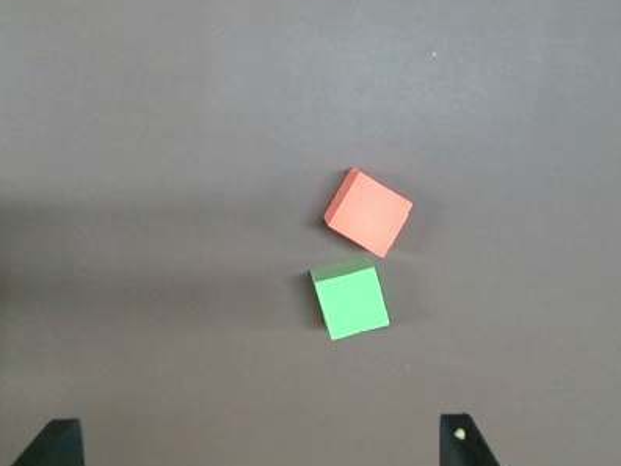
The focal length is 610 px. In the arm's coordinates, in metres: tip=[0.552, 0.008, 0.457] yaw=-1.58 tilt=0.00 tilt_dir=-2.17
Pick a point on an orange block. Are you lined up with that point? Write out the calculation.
Orange block: at (367, 212)
Spot straight below the gripper: (286, 208)
Offset right in the image: about 0.076 m
Offset up in the image: about 0.003 m
Image right, in the arm's axes = (cos(yaw), sin(yaw)) = (cos(-1.58), sin(-1.58)) = (-0.009, -1.000)
Image up, in the arm's axes = (-sin(yaw), cos(yaw)) = (1.000, -0.009)
Move = offset right * image right + offset up * image up = 0.076 * (-0.009, -1.000) + 0.003 * (1.000, -0.009) = (0.002, -0.076) m
New position = tip + move = (0.552, 0.008) + (0.002, -0.076) = (0.554, -0.068) m
Distance to move = sqrt(0.002^2 + (-0.076)^2) = 0.076 m
Lined up (within 0.02 m)? 0.076 >= 0.02, so no
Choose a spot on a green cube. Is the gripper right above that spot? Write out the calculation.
Green cube: at (347, 286)
Spot straight below the gripper: (286, 208)
Offset right in the image: about 0.057 m
Offset up in the image: about -0.067 m
Image right, in the arm's axes = (cos(yaw), sin(yaw)) = (cos(-1.58), sin(-1.58)) = (-0.009, -1.000)
Image up, in the arm's axes = (-sin(yaw), cos(yaw)) = (1.000, -0.009)
Move = offset right * image right + offset up * image up = 0.057 * (-0.009, -1.000) + (-0.067) * (1.000, -0.009) = (-0.068, -0.056) m
New position = tip + move = (0.552, 0.008) + (-0.068, -0.056) = (0.484, -0.048) m
Distance to move = sqrt((-0.068)^2 + (-0.056)^2) = 0.088 m
Lined up (within 0.02 m)? 0.088 >= 0.02, so no
